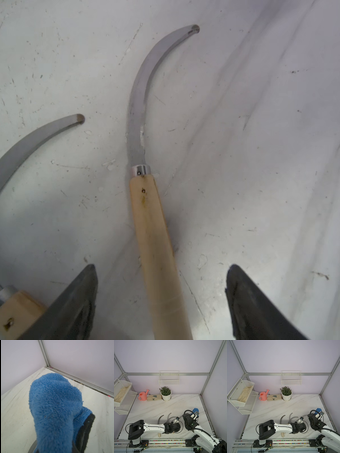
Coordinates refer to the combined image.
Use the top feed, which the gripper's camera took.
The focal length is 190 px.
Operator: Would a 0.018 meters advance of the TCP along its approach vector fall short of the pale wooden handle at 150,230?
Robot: yep
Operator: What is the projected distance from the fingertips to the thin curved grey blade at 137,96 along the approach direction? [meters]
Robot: 0.126 meters
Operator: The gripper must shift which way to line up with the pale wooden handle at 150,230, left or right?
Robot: left
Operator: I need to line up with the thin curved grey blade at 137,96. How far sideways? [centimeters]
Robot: left 2.6 centimeters
